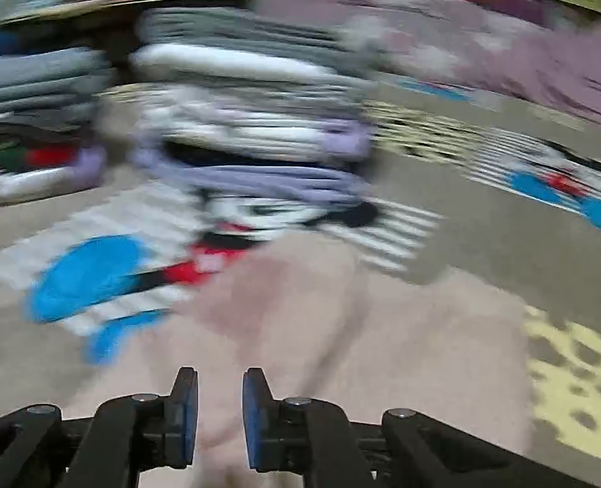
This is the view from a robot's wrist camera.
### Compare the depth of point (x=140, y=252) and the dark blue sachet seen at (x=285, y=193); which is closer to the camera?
I can't tell, because I don't see any dark blue sachet.

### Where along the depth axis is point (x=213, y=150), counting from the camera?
20.0 inches

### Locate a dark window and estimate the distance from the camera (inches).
I'd need a view that shows the dark window, and this one doesn't.

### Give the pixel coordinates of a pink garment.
(x=321, y=321)

